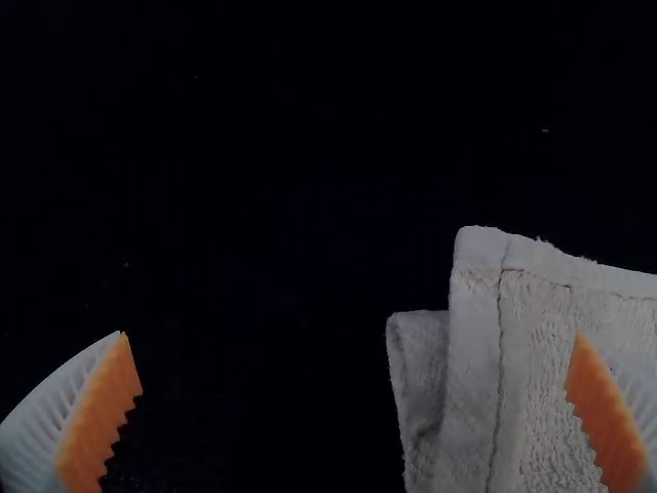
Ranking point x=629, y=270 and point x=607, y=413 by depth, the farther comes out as point x=629, y=270.
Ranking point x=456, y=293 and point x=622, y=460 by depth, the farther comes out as point x=456, y=293.
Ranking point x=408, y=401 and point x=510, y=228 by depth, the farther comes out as point x=510, y=228.
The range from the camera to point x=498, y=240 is 15.3cm.
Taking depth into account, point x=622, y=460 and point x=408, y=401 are 6.5cm apart.
